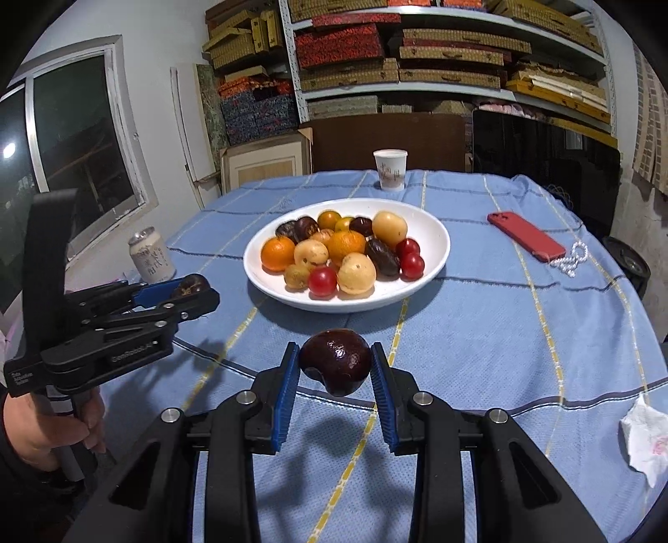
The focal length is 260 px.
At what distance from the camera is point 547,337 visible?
0.607 ft

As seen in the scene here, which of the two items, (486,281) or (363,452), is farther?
(486,281)

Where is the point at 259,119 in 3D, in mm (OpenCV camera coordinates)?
(-483, -1053, 1344)

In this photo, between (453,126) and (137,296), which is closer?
(137,296)

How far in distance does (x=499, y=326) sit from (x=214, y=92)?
6.387 ft

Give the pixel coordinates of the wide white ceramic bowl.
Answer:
(434, 255)

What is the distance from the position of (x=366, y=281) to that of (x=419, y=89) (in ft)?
4.188

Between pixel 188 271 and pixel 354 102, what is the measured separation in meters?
1.268

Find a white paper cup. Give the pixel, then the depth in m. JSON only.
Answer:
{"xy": [390, 169], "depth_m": 0.488}

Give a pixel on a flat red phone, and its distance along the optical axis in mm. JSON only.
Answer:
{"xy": [526, 236], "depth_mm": 316}

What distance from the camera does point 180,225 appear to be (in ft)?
4.350

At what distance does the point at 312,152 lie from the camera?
130.4 centimetres

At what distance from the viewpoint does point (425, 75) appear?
0.900 metres

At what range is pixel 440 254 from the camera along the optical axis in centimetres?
26.9

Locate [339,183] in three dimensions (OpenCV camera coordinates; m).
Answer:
(0.010, -0.252, 0.605)

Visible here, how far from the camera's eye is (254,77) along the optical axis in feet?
4.062

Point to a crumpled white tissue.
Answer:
(645, 443)

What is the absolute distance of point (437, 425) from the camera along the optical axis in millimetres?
62

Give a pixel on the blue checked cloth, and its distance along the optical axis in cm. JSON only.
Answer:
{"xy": [522, 334], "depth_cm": 19.9}

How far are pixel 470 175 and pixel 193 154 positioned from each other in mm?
1527

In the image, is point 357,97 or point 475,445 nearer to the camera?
point 475,445

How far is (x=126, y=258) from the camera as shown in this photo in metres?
1.021
